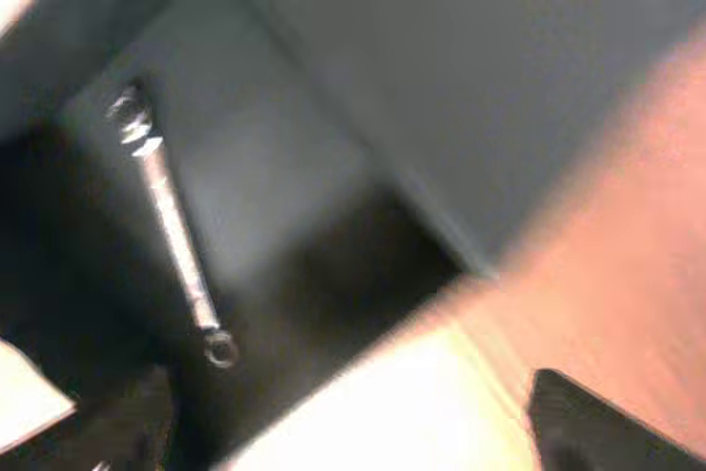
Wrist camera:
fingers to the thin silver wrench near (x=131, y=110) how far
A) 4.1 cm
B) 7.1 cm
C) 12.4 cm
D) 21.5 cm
D) 21.5 cm

